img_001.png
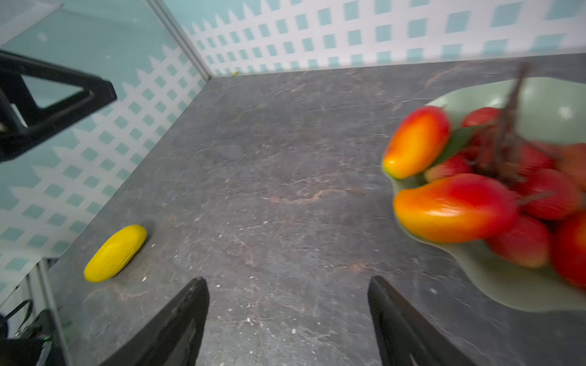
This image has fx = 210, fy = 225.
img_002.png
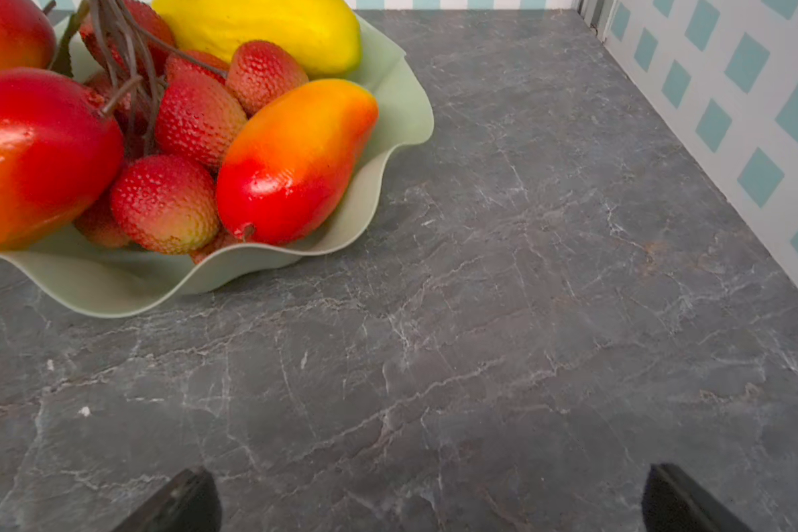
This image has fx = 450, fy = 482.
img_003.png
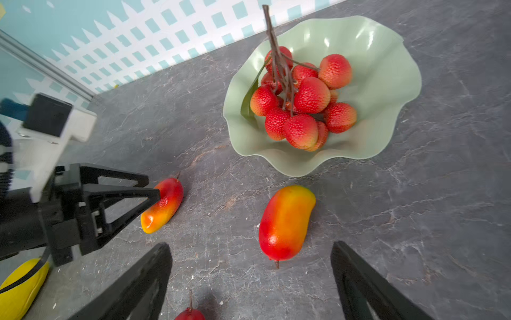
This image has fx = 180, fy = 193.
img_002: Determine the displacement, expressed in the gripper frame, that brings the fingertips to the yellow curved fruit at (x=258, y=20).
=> Left by 0.09 m, up by 0.08 m and forward by 0.20 m
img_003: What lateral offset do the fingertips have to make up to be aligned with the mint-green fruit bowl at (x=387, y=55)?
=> Right by 0.16 m
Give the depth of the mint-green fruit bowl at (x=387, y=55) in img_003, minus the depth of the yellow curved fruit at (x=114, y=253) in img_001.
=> -0.18 m
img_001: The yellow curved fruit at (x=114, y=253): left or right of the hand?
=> Left
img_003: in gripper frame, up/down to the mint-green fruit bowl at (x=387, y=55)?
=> Up by 0.09 m
